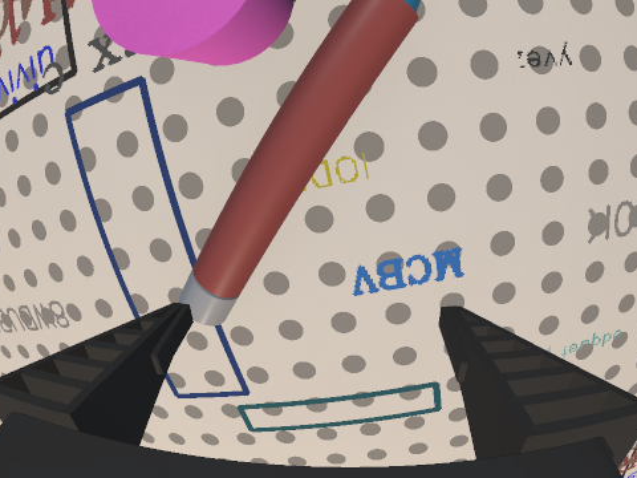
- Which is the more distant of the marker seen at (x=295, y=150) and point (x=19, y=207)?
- point (x=19, y=207)
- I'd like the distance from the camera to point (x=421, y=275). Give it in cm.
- 13.2 cm
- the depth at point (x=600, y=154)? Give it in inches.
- 4.3 in
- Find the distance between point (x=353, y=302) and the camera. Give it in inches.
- 5.5 in
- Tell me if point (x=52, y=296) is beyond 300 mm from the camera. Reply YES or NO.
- NO
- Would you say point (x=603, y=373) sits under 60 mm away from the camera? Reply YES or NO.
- NO
